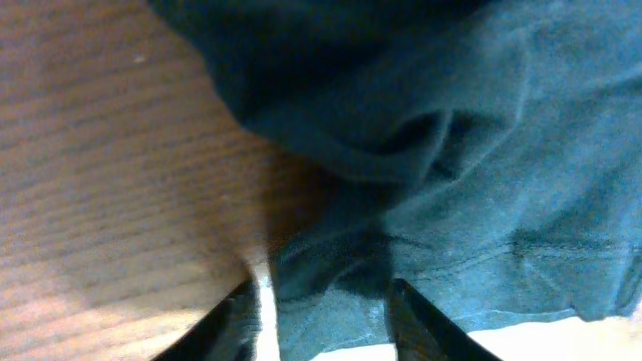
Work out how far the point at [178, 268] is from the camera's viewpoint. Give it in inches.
I'd say 3.5 in.
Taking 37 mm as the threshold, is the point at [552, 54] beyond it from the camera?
yes
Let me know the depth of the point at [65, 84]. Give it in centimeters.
It's about 7.0 cm away.
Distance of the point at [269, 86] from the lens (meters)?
0.073 m from the camera.
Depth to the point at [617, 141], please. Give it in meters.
Around 0.091 m.
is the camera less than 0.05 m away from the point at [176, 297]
no
